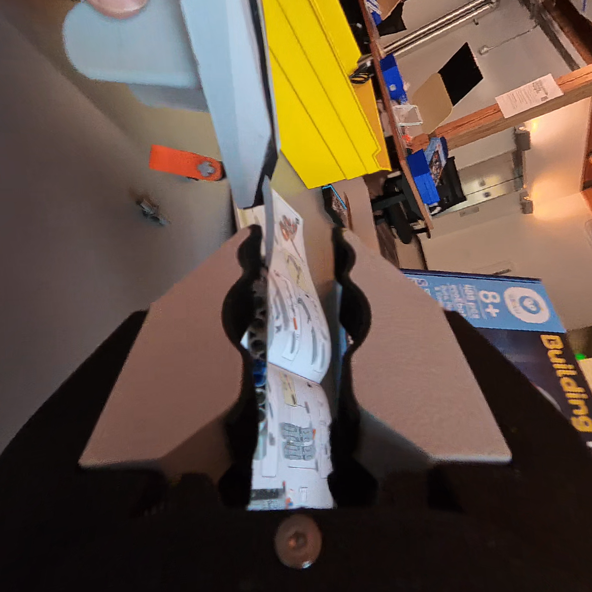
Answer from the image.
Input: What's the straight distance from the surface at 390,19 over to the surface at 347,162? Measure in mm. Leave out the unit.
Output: 4530
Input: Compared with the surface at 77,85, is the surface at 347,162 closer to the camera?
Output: no
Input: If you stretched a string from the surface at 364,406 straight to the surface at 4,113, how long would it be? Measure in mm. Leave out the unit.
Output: 184
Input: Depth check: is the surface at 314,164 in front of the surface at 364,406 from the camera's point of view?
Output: no
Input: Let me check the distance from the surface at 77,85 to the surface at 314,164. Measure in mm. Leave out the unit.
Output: 286
